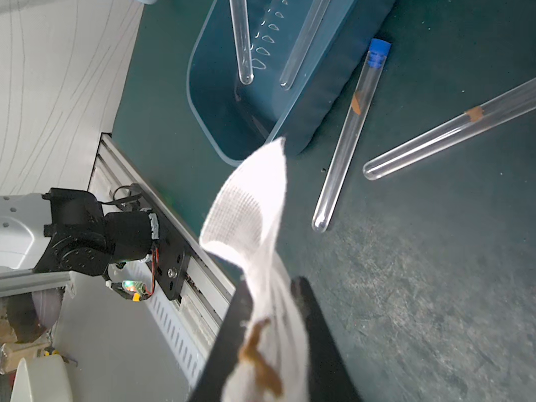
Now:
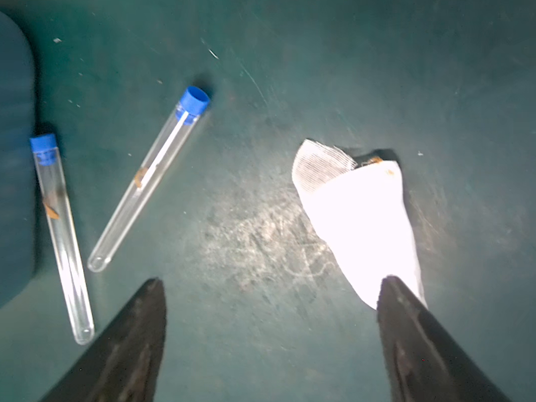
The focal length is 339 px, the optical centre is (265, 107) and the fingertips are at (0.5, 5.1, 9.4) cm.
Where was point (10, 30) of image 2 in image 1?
out of view
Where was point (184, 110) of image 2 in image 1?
out of view
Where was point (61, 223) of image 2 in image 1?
[356, 122]
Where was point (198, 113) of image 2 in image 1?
out of view
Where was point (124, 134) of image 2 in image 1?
[469, 70]
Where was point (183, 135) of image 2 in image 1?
out of view
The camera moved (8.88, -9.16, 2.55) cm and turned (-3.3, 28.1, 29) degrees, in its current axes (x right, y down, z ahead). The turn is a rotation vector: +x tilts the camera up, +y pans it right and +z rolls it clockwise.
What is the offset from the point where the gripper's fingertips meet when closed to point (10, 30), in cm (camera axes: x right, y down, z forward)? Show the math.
Same point in image 1: out of view, so can't triangulate
Depth by eye ~ 23.5 cm
Right of the camera ~ -17.8 cm
Down from the camera ~ -5.0 cm
From the fingertips = (right, down, depth) - fingertips = (-17.8, -5.0, 23.5) - (0.5, 5.1, 9.4) = (-18.3, -10.1, 14.1) cm
Between the fingers? no
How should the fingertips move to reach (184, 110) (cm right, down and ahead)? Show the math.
Same point in image 1: out of view, so can't triangulate
Depth by eye ~ 21.3 cm
Right of the camera = (x - centre x) * depth / focal length = (184 - 265) * 21.3 / 339 = -5.1 cm
Down from the camera = (y - centre y) * depth / focal length = (110 - 107) * 21.3 / 339 = 0.2 cm
From the fingertips = (right, down, depth) - fingertips = (-5.1, 0.2, 21.3) - (0.5, 5.1, 9.4) = (-5.6, -4.9, 11.9) cm
Between the fingers? no
